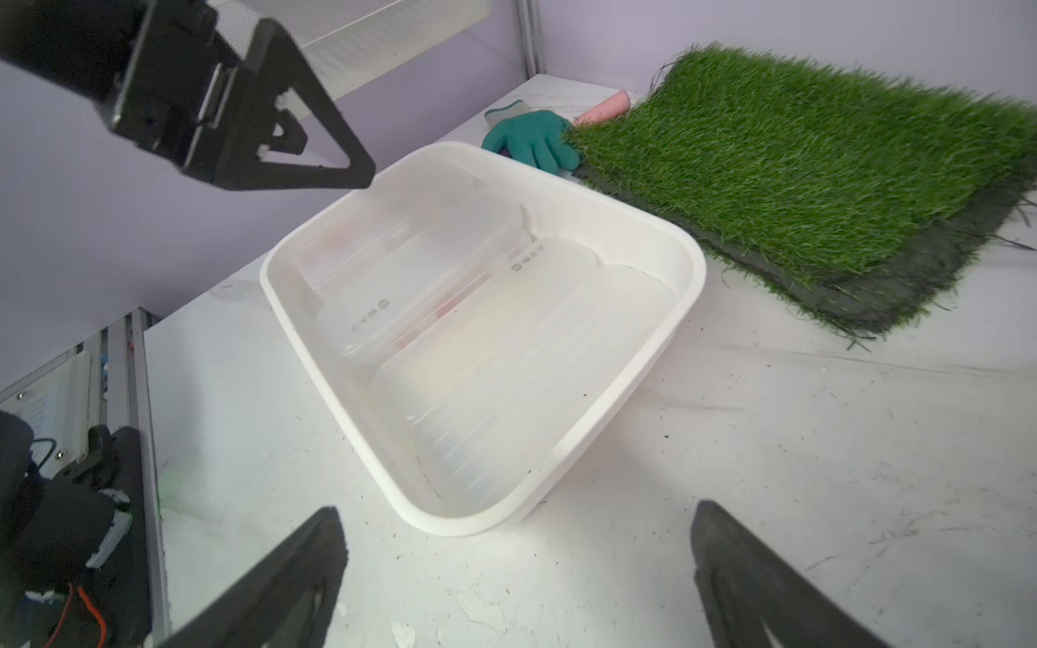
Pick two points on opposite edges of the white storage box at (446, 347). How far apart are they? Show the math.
Physical size ≈ 25.5 cm
Endpoints: (337, 420), (646, 214)
Size in the image = √((646 - 337)² + (420 - 214)²) = 371 px
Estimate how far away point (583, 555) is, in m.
0.218
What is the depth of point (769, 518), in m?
0.210
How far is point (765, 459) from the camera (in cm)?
22.8
